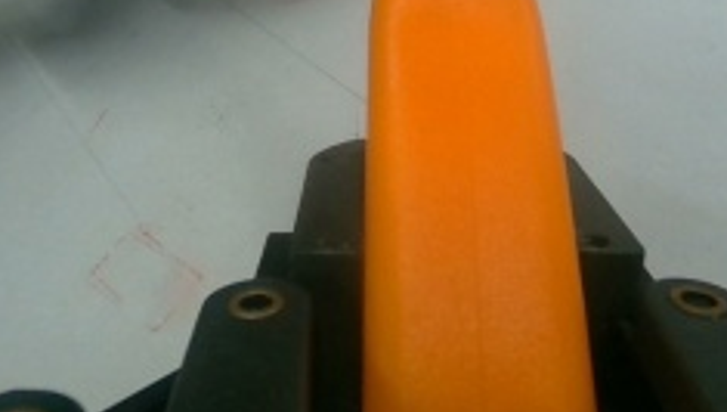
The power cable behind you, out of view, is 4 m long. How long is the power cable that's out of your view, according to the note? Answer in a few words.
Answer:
4 m long
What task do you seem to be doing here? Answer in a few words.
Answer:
Holding an orange object
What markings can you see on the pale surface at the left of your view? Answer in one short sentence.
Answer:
There are faint reddish marks that form a broken, box-like outline.
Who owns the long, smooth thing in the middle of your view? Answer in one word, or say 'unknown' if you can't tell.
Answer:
Unknown
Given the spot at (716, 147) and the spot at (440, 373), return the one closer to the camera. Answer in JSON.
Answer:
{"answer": "spot at (440, 373)"}
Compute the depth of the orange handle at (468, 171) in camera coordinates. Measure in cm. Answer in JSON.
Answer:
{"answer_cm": 7.8}
